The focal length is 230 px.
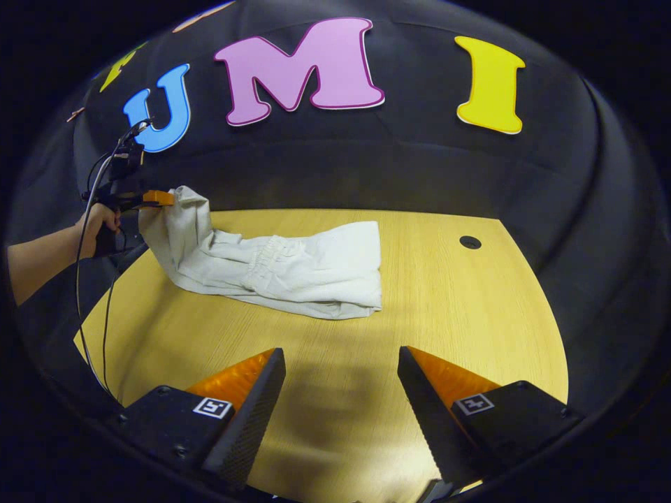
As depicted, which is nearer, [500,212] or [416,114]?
[416,114]

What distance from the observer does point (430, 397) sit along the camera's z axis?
79 millimetres

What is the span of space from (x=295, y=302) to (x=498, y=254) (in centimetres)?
49.2

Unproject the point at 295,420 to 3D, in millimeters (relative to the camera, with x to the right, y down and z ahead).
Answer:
(-56, 261, 218)

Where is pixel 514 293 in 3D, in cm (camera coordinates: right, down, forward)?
(37.5, 9.7, 34.9)

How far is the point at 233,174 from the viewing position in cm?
59.4

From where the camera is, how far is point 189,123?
1.403 ft

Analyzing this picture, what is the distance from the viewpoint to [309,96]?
0.376 meters

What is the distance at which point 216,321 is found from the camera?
1.228 ft

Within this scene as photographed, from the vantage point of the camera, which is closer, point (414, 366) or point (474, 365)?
point (414, 366)

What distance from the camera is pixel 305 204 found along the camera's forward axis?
66.6 centimetres

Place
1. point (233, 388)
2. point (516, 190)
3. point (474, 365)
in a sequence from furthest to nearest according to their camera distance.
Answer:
point (516, 190)
point (474, 365)
point (233, 388)

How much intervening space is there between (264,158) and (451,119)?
1.584 ft

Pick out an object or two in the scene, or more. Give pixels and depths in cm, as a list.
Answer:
- folded waist [270, 255]: 47.4 cm
- wooden table [463, 314]: 33.6 cm

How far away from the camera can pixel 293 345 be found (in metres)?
0.327

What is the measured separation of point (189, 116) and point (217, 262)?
0.486m

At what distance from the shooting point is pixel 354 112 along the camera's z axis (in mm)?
400

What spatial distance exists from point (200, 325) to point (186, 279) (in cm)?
17.5
